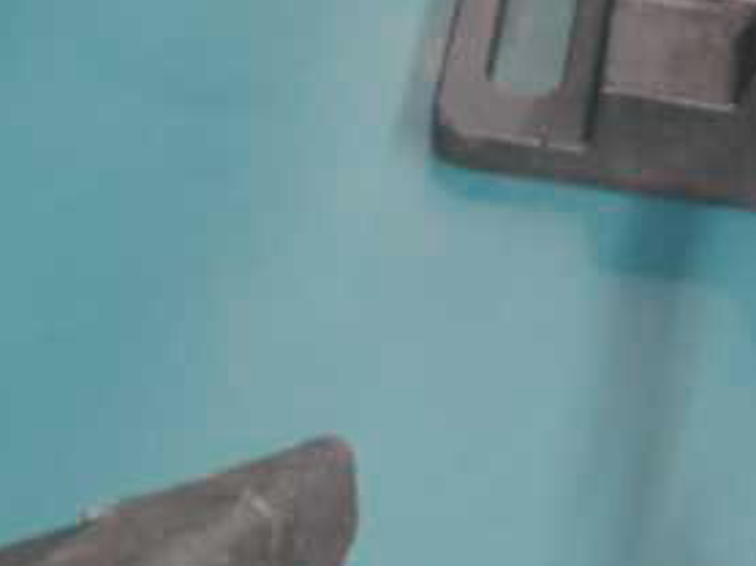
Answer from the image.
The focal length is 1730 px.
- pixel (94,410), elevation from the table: 0 millimeters
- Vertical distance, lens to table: 268 millimeters
